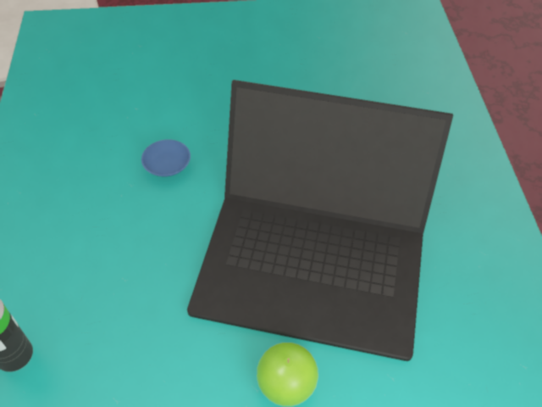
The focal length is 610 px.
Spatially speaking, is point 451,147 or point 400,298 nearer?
point 400,298

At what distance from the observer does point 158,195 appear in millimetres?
1066

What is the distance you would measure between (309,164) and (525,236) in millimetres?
380

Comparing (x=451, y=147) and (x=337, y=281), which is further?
(x=451, y=147)

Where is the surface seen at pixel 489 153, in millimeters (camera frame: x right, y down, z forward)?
(402, -93, 1132)

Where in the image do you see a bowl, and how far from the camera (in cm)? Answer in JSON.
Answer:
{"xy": [165, 158], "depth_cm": 111.3}

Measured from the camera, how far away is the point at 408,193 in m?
0.977

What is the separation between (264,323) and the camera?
0.905 metres

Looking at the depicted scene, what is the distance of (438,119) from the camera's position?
91.1 cm

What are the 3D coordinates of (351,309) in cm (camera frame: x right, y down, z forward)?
(12.0, 15.9, 92.0)

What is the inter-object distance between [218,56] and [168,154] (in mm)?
293

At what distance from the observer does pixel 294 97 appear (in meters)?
0.939

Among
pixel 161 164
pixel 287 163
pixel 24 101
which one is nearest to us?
pixel 287 163

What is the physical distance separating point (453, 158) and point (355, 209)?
243mm

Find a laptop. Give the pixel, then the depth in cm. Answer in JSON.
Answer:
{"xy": [323, 219], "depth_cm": 102.2}

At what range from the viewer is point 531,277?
970 mm

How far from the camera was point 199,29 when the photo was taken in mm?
1351

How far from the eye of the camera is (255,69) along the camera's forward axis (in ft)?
4.165

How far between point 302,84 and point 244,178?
317mm
